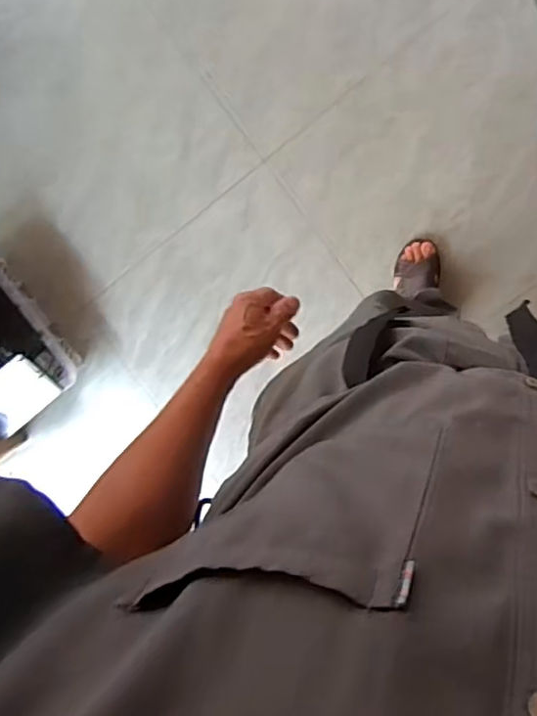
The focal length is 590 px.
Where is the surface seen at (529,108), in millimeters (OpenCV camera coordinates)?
(546, -523, 1119)

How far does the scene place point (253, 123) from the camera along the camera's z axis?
4.276 ft

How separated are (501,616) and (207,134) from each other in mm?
1305

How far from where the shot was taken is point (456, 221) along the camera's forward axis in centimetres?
122.8

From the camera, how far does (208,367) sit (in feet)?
1.91

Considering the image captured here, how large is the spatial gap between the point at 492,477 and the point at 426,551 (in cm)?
6.0

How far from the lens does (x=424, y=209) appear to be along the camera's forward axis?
124.2 centimetres

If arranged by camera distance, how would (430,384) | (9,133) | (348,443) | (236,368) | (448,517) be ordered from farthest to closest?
(9,133), (236,368), (430,384), (348,443), (448,517)

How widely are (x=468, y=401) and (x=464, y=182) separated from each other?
102.7cm

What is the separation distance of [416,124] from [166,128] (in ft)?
1.84

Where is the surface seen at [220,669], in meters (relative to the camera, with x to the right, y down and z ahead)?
(-0.013, 0.098, 0.204)

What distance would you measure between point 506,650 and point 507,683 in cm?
1.0

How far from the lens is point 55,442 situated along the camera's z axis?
1.63 metres

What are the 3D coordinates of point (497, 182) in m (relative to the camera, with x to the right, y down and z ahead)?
(0.499, -0.383, 1.188)

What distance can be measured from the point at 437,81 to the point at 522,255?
1.367ft

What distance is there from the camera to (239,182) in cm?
134.9

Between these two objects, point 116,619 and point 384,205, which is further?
point 384,205

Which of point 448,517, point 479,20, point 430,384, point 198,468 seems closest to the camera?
point 448,517

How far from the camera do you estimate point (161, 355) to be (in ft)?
4.85

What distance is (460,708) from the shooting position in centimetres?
17.9

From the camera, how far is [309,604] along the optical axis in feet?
0.69

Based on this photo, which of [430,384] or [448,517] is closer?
[448,517]

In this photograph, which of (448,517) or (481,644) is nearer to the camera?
(481,644)
